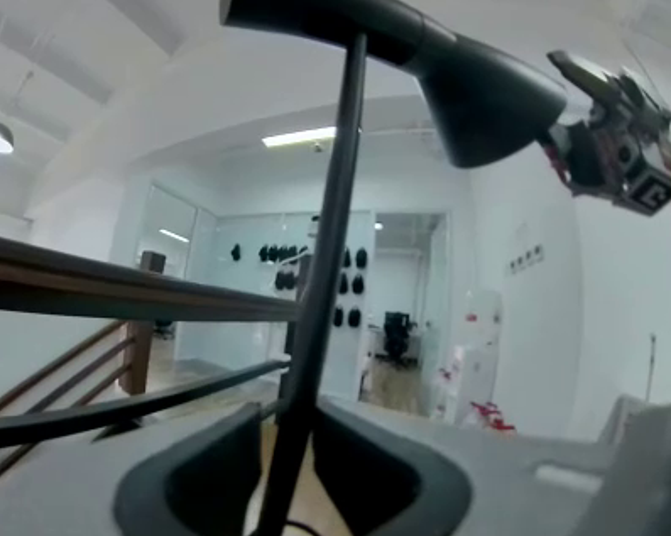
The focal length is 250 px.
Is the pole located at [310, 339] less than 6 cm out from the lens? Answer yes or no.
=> No.
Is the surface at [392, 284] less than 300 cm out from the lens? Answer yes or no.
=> No.
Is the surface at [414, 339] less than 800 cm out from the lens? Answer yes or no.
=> Yes.
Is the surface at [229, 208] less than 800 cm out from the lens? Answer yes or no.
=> Yes.
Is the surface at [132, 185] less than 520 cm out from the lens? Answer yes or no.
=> Yes.
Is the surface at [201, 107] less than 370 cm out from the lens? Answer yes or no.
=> Yes.
